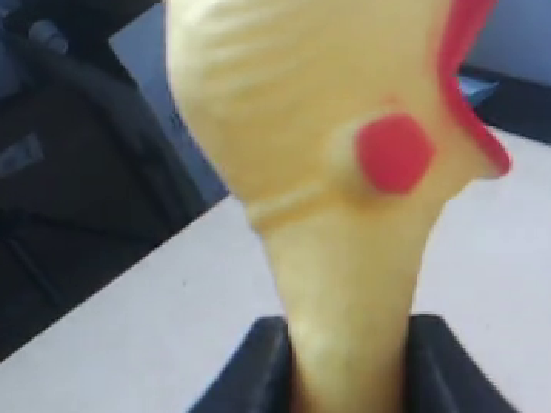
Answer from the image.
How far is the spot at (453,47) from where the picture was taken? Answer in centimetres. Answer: 11.7 cm.
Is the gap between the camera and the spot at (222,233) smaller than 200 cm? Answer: Yes
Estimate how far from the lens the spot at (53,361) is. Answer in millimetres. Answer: It's roughly 808 mm from the lens.
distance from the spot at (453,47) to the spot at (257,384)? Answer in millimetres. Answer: Close to 60 mm.
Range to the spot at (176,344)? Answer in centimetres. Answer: It's roughly 75.2 cm from the lens.
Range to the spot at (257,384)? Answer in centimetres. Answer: Approximately 9.4 cm.
